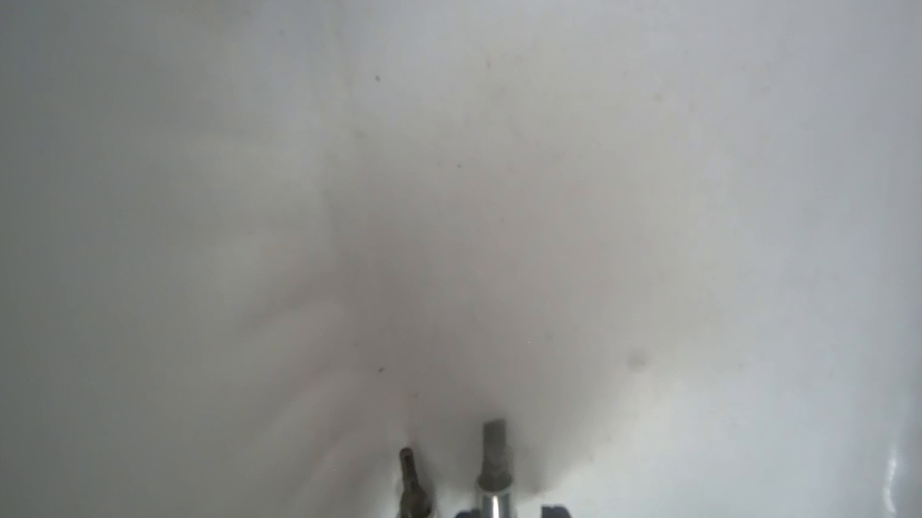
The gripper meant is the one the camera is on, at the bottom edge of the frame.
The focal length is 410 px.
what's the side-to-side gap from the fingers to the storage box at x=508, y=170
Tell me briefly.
About 0.2 cm left.
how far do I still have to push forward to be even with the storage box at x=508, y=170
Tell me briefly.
2.8 cm more.
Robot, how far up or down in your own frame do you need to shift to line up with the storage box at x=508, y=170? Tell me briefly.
That's 6.9 cm up, gripper frame.
